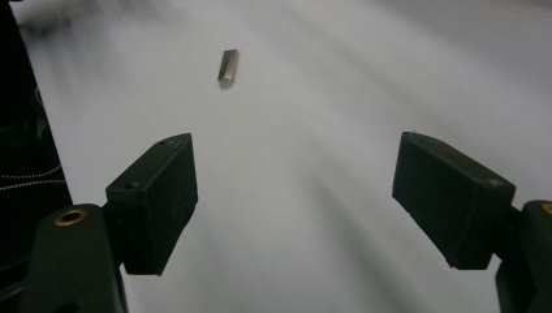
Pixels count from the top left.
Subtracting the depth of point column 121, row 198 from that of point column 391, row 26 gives 14.8 cm.
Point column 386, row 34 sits 21.1 cm from the camera.
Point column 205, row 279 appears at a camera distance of 15.9 cm.
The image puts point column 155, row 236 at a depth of 7.1 cm.
